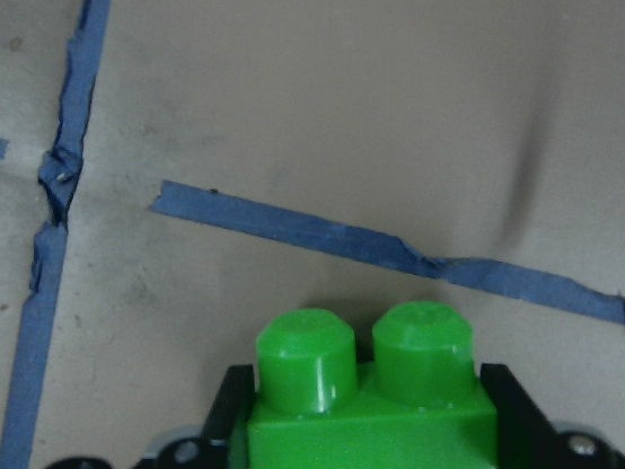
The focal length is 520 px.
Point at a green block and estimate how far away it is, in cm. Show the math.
Pixel: (413, 409)
Edge pixels: (261, 386), (481, 386)
Span in the image = 481 - 261 = 220 px
Real span ≈ 5.7 cm
Depth = focal length × real span / span in the image = 520 × 5.7 / 220 = 13.5 cm
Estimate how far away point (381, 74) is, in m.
0.151
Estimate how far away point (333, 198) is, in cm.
15.6
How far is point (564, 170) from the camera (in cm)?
15.4
